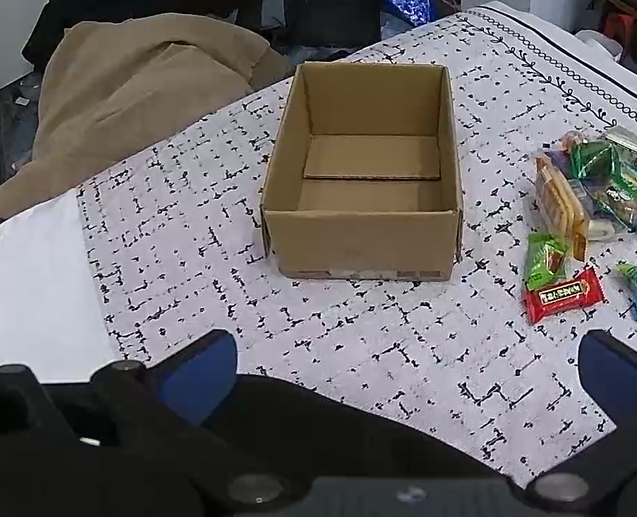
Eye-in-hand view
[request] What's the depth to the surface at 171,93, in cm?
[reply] 74.1 cm
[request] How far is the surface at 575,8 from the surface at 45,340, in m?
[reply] 1.229 m
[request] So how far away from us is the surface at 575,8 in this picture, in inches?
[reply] 40.1 in
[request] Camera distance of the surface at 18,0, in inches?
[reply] 56.0 in
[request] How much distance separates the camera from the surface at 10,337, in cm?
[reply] 47.2 cm
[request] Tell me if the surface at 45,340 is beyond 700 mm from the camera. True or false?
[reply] False
